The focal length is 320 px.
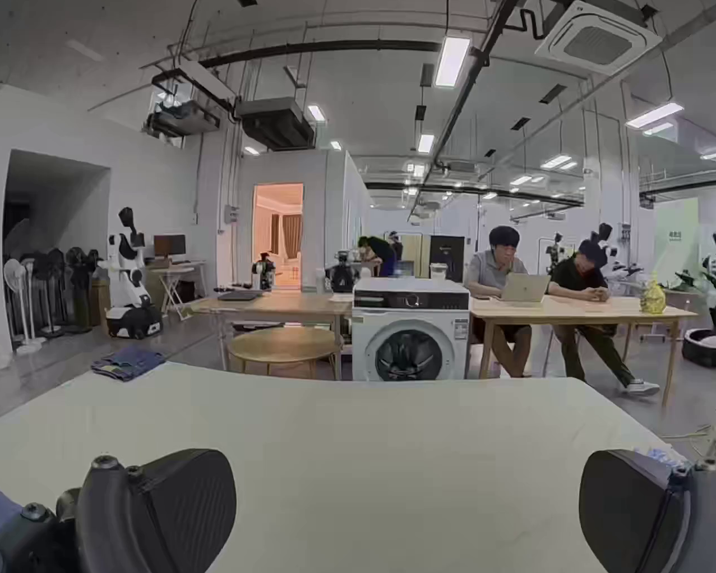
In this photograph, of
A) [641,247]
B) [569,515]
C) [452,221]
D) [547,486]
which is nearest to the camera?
[569,515]

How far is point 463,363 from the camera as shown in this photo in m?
1.54

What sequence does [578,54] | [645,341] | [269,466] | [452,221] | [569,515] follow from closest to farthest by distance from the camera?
[569,515], [269,466], [578,54], [645,341], [452,221]

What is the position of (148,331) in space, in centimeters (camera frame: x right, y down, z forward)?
(-256.0, 50.8, 335.0)

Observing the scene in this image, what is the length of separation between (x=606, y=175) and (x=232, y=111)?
735.8 cm

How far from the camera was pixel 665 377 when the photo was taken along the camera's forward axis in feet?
6.38

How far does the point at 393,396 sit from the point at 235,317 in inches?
42.44

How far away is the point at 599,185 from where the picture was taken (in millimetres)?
4905

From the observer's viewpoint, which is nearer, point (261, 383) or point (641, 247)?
point (261, 383)

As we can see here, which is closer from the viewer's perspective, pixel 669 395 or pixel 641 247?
pixel 669 395

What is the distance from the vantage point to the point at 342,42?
3259 mm

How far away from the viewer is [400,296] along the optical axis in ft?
5.00

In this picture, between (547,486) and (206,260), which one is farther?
(206,260)

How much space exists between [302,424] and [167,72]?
16.757 ft

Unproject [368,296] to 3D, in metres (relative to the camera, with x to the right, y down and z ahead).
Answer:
(0.048, 0.047, 1.548)

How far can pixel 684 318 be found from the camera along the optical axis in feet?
4.42

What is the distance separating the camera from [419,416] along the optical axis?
863mm

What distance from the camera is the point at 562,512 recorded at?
1.351 ft

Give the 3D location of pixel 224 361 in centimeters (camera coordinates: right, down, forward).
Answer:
(-89.0, 47.9, 196.8)

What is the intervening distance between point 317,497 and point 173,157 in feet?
21.42

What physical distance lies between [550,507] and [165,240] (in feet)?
19.43

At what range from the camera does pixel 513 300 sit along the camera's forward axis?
5.899 ft

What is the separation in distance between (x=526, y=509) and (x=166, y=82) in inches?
244.99
